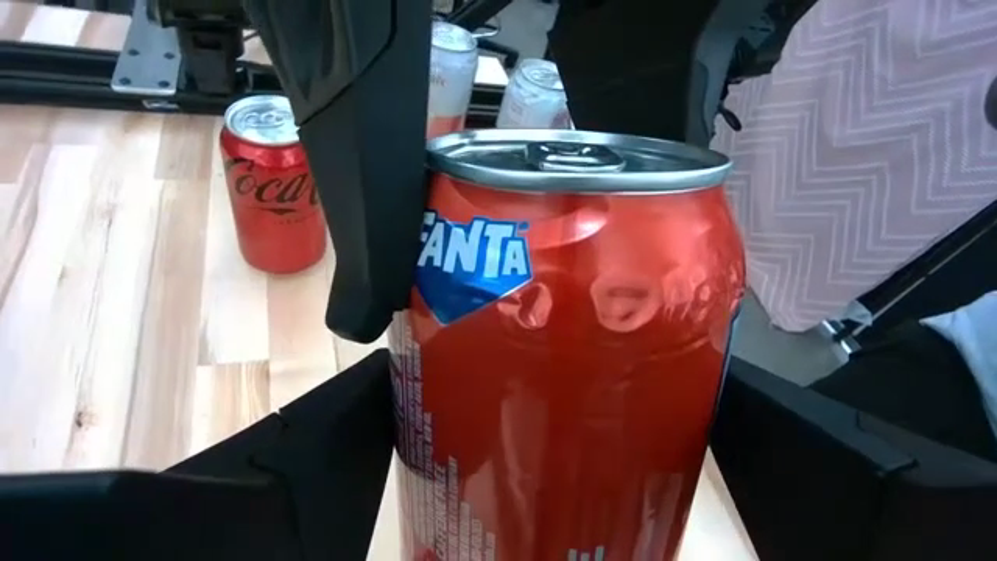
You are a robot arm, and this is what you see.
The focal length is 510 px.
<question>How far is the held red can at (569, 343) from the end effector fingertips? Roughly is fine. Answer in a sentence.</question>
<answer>The distance separating the held red can at (569, 343) from the fingertips is 4 cm.</answer>
